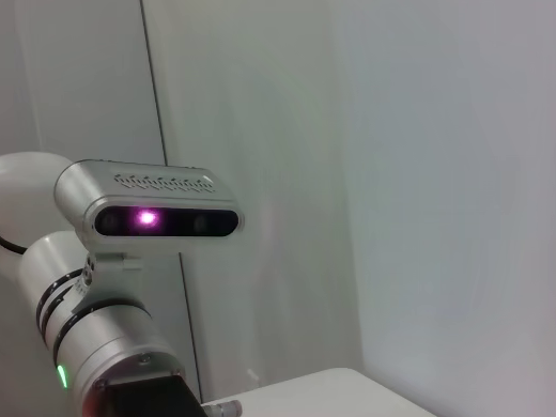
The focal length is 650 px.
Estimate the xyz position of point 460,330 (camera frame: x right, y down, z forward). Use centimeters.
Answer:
(19.4, 13.1, 69.8)

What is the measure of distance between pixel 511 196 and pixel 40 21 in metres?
1.487

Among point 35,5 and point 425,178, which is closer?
point 425,178

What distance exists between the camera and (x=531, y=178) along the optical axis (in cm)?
58.2

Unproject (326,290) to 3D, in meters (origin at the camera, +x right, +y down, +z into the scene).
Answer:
(0.081, 0.136, 1.073)

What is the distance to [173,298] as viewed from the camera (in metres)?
2.040

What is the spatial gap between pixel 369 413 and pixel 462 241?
0.242 metres

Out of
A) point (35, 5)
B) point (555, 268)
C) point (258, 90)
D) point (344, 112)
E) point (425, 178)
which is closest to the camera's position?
point (555, 268)

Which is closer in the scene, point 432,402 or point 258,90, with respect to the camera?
point 432,402

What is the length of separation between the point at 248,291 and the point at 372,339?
0.602m

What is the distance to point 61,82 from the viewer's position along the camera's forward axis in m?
1.762

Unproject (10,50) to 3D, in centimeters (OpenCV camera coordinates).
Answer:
(-70.8, -41.7, 172.0)

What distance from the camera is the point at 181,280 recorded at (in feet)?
6.666

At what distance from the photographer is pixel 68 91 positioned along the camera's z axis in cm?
177.0

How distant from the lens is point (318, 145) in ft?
3.331

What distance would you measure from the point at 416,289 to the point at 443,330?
6.0 centimetres

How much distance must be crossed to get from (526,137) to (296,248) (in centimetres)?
62.1

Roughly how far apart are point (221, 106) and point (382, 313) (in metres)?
0.706

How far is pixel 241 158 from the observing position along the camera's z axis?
52.84 inches

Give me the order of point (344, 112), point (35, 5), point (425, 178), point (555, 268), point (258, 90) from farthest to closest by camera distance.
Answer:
point (35, 5) > point (258, 90) > point (344, 112) > point (425, 178) > point (555, 268)

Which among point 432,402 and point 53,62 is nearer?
point 432,402

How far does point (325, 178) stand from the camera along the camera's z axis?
39.73 inches

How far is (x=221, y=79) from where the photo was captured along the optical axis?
136.9 cm
